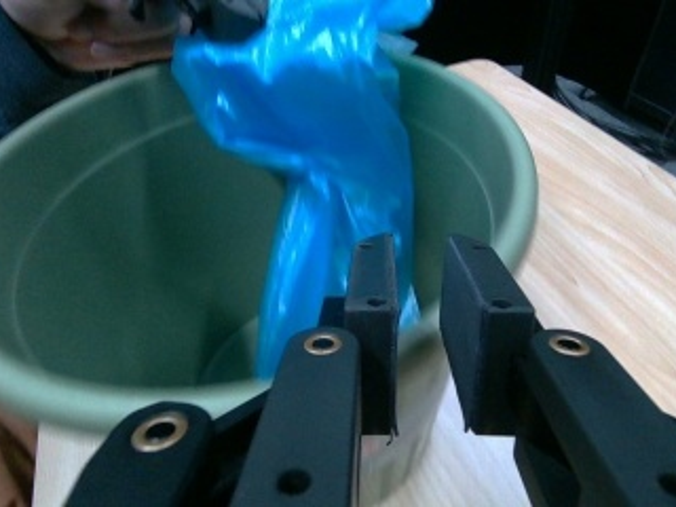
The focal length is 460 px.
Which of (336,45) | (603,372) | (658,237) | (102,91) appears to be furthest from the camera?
(658,237)

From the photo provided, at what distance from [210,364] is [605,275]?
1.049 ft

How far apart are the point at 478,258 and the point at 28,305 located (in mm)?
181

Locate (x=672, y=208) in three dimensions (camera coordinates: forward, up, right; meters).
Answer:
(0.416, 0.044, 0.323)

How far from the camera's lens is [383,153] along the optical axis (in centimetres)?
19.5

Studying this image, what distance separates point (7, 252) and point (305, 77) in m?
0.136

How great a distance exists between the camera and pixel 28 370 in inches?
3.97

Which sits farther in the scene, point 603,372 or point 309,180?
point 309,180

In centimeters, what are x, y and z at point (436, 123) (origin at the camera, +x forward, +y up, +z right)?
(21.6, 6.2, 4.7)

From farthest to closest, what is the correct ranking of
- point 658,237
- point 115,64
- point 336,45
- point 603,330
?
point 658,237
point 603,330
point 115,64
point 336,45

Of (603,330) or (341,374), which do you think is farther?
(603,330)

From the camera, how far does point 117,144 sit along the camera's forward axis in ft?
0.817

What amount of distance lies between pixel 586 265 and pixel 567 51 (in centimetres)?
142.3

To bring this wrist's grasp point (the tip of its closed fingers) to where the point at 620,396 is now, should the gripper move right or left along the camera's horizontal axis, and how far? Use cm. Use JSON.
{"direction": "right", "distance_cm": 1.9}

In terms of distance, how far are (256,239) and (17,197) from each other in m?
0.138

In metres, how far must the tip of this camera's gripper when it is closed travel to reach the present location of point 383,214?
0.092

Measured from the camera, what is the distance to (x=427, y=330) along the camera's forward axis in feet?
0.349

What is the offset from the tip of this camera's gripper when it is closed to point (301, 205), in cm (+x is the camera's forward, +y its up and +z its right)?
(8.5, 2.7, -3.3)

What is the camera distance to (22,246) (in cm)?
19.8

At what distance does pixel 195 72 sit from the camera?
19.4 cm

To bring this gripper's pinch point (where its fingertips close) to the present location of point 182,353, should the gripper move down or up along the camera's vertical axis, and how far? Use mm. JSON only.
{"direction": "down", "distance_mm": 57}

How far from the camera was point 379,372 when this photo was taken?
0.074m

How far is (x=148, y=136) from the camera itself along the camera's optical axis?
10.22 inches

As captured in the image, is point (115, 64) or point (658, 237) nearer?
point (115, 64)

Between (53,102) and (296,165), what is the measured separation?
189 millimetres

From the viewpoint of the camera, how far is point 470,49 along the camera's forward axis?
4.970 ft

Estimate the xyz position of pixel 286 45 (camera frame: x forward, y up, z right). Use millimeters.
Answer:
(181, 82, -20)
